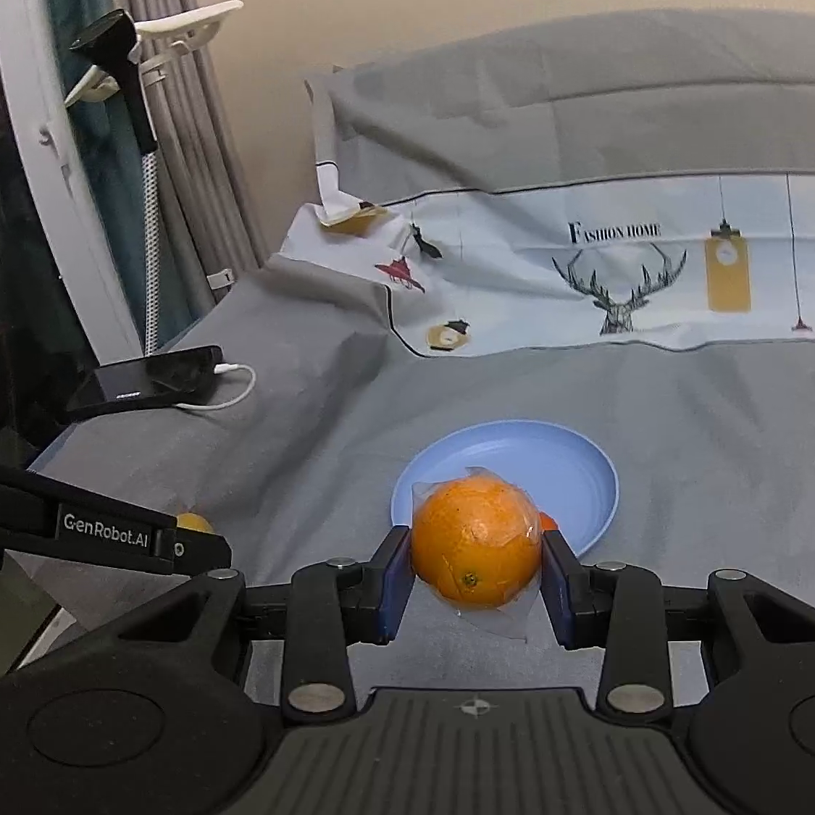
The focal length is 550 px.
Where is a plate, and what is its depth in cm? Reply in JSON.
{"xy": [570, 457], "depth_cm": 49.6}
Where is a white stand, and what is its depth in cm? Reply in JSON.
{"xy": [182, 24], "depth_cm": 55.4}
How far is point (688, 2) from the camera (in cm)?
61.3
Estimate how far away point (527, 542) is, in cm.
12.6
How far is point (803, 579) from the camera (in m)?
0.345
